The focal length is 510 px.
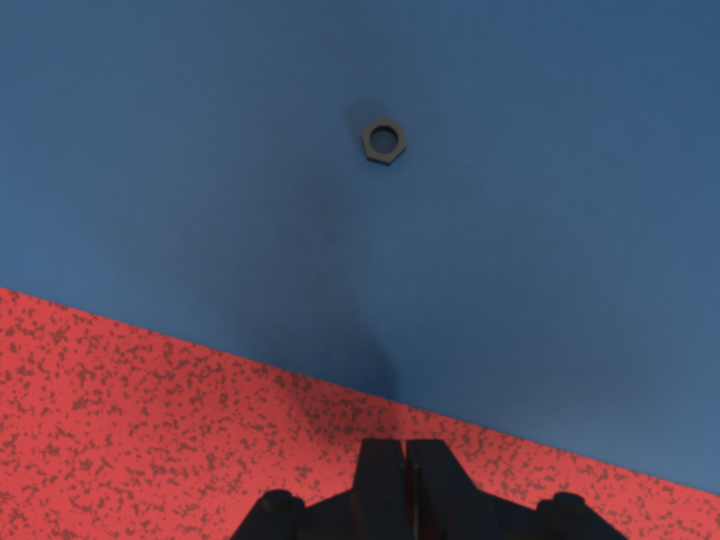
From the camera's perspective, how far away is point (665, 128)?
0.124 metres

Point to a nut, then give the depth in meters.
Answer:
[393, 129], 0.120 meters

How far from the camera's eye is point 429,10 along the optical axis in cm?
12.4

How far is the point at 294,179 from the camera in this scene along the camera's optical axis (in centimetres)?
12.4

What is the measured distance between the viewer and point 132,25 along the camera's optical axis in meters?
0.124

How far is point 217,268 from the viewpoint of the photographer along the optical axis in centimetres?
12.5

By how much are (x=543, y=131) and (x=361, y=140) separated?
0.145ft

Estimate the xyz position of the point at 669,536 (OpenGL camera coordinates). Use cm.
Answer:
(7.5, -6.5, -12.5)

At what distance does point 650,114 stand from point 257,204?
98 mm

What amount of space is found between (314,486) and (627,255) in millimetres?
95

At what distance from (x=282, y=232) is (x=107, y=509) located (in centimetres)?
8.0

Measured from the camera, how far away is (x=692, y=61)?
4.88 inches

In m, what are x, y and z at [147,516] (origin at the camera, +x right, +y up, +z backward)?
(-0.052, -0.060, -0.125)

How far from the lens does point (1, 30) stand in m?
0.124

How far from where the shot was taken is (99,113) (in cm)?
12.4
